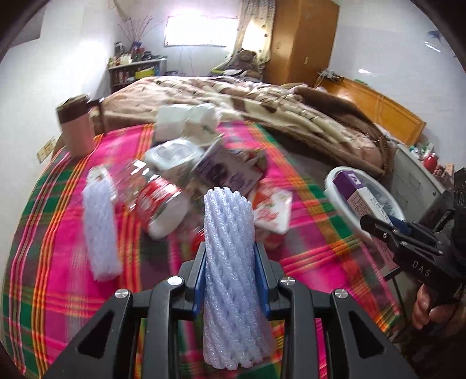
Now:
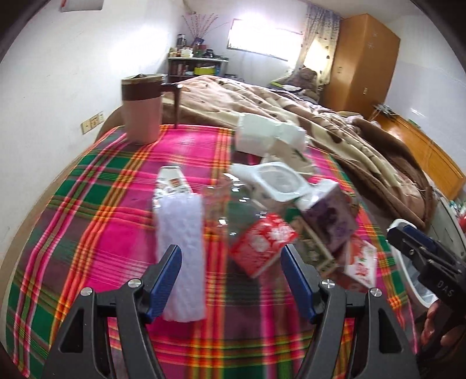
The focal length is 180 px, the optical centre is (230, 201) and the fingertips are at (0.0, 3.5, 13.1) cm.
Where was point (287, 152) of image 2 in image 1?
[198, 130]
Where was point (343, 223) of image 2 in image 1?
[237, 175]
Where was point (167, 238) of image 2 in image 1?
[88, 215]
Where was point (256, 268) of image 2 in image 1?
[146, 224]
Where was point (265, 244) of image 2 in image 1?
[149, 203]
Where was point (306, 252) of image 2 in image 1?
[196, 207]
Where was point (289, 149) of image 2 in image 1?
[198, 127]
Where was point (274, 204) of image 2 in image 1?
[168, 173]
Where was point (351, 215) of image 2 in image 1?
[249, 167]
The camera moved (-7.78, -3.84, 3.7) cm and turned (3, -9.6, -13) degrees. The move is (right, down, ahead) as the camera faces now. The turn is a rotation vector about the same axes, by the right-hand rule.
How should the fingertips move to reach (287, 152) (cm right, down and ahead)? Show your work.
Same point in image 1: (198, 130)
Lens distortion: too large to triangulate
Estimated depth ≈ 30.1 cm
Right of the camera ≈ 10.2 cm
Down from the camera ≈ -8.7 cm
From the fingertips = (right, down, depth) - fingertips = (10.2, -8.7, 30.1) - (0.0, 3.5, 13.1) = (10.2, -12.2, 17.0) cm
Between the fingers? no
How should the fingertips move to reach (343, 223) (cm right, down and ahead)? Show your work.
Same point in image 1: (237, 175)
Lens distortion: too large to triangulate
Estimated depth ≈ 17.3 cm
Right of the camera ≈ 12.8 cm
Down from the camera ≈ 2.5 cm
From the fingertips = (right, down, depth) - fingertips = (12.8, 2.5, 17.3) - (0.0, 3.5, 13.1) = (12.8, -1.0, 4.2) cm
Between the fingers? no
